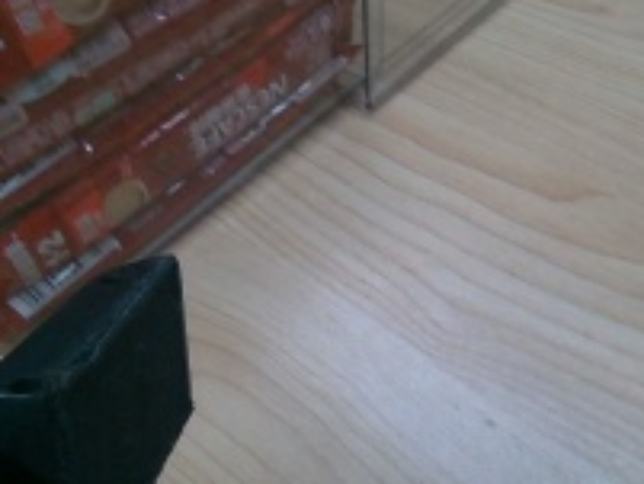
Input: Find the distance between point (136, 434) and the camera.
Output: Approximately 3.2 inches.
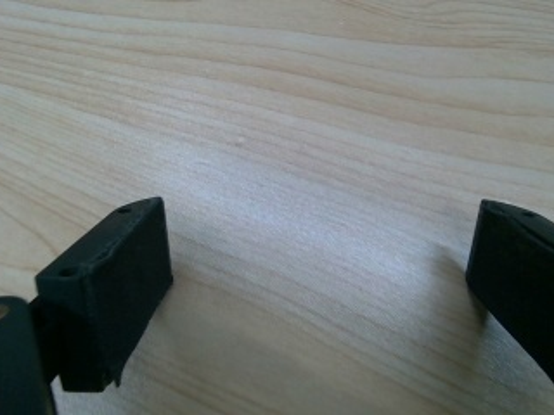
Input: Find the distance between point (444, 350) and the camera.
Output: Approximately 3.7 inches.
